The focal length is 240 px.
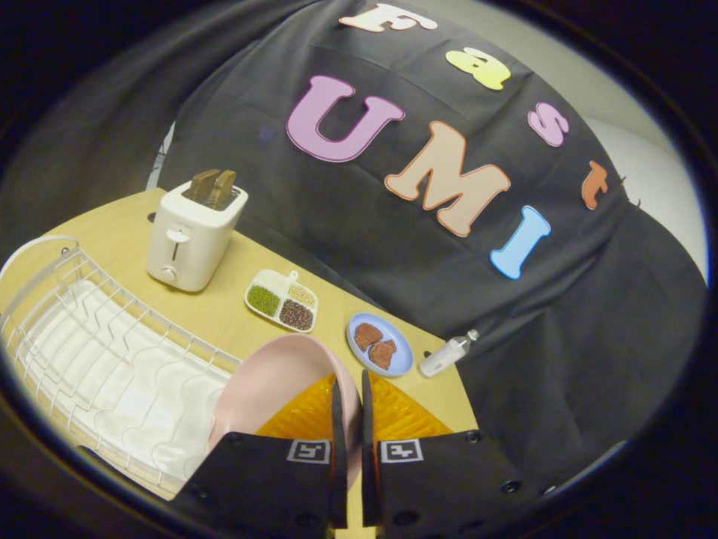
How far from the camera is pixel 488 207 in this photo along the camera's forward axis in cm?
73.2

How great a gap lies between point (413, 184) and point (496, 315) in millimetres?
700

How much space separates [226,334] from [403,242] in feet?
1.996

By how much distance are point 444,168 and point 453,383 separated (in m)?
0.761

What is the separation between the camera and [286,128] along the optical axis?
59.6 centimetres

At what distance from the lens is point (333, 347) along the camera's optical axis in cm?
50.9

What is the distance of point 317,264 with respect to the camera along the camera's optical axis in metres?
0.826

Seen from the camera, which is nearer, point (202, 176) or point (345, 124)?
point (202, 176)

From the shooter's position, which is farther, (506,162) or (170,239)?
(506,162)

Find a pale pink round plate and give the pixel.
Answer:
[279,382]

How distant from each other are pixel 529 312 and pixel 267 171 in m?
1.226

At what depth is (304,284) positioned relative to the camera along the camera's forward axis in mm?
638

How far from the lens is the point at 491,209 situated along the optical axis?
0.734 m

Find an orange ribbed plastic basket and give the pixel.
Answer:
(394, 415)

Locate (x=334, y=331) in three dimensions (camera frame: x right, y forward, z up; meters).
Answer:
(-0.057, 0.555, -0.165)

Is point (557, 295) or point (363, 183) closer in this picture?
point (363, 183)

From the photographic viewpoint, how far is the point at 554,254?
788mm

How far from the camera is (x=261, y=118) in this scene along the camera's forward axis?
568 mm

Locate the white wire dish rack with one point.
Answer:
(95, 343)

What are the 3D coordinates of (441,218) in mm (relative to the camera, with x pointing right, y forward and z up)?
(269, 753, 190)
